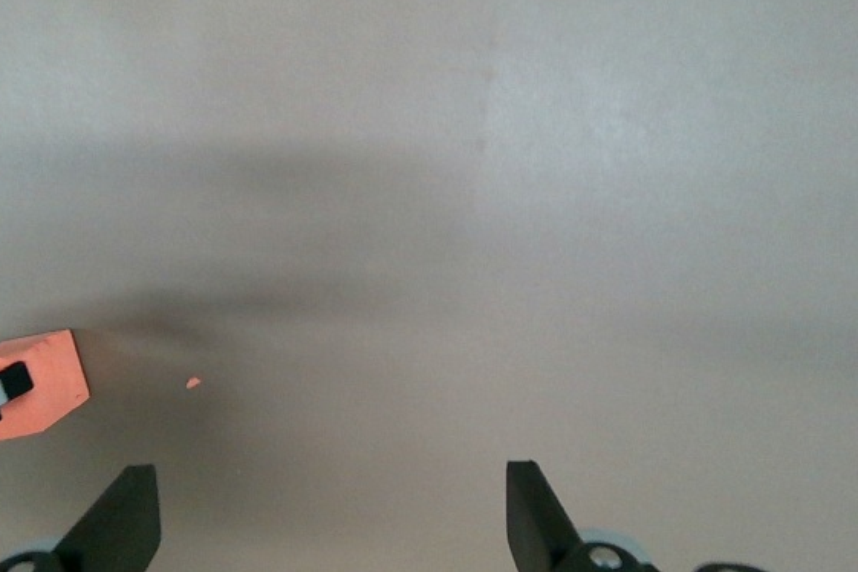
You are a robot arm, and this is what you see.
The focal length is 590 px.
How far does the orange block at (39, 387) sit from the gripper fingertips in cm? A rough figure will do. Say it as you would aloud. thirty-four centimetres
